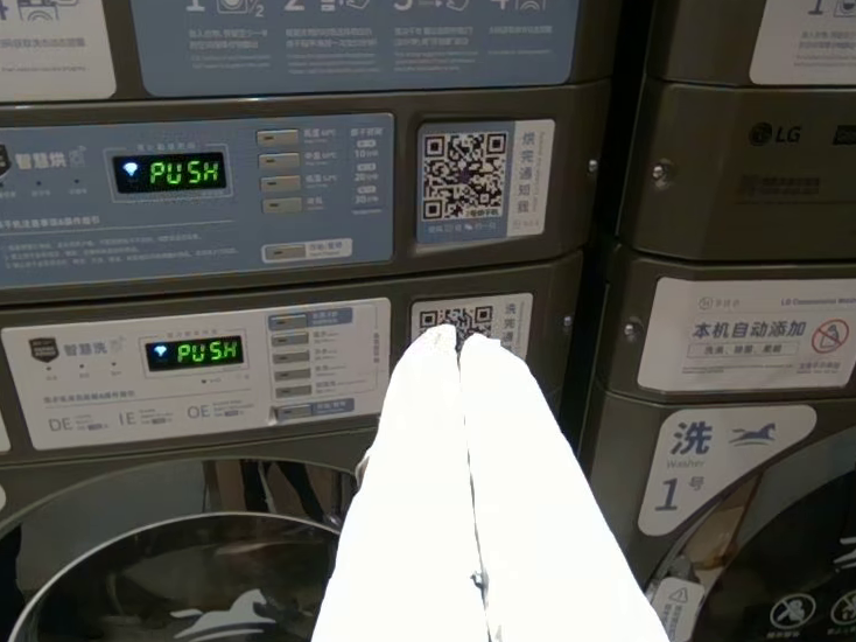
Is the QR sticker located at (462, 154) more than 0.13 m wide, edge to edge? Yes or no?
no
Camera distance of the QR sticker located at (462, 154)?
~0.539 m
